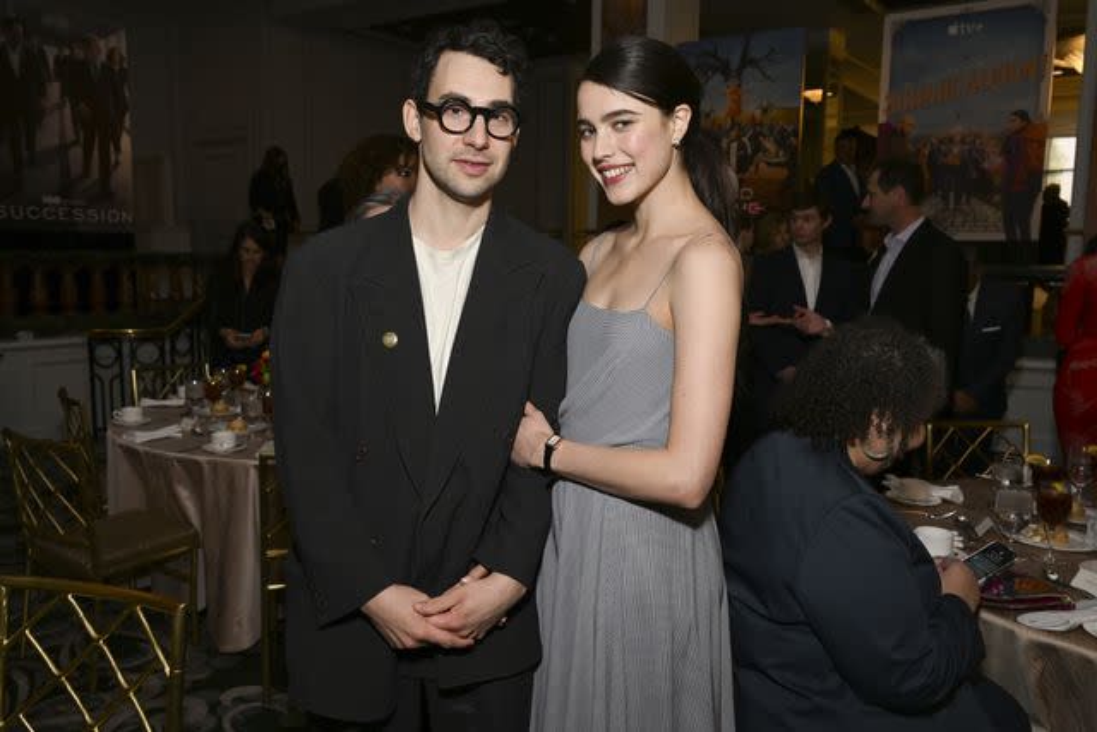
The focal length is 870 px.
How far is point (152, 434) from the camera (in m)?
3.418
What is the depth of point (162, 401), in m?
4.066
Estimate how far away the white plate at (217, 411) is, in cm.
367.6
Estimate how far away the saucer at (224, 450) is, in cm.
322.7
